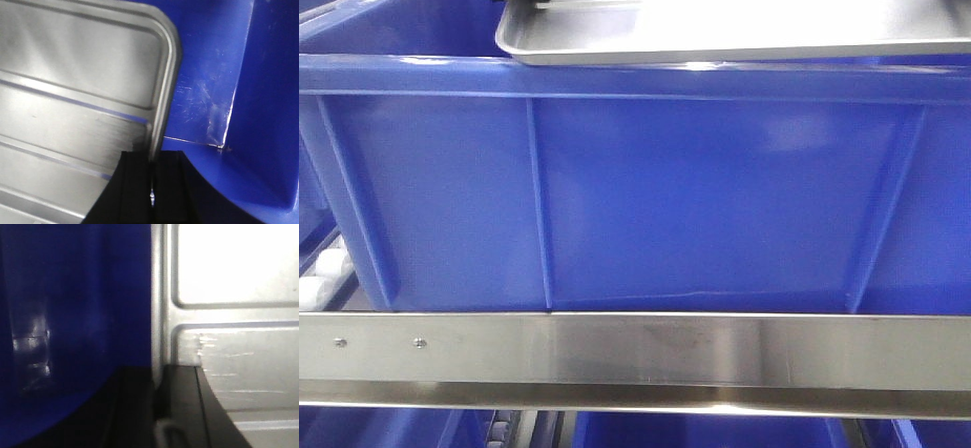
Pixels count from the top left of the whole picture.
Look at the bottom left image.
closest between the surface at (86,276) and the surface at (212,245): the surface at (212,245)
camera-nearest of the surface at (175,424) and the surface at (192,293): the surface at (175,424)
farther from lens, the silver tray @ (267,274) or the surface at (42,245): the surface at (42,245)
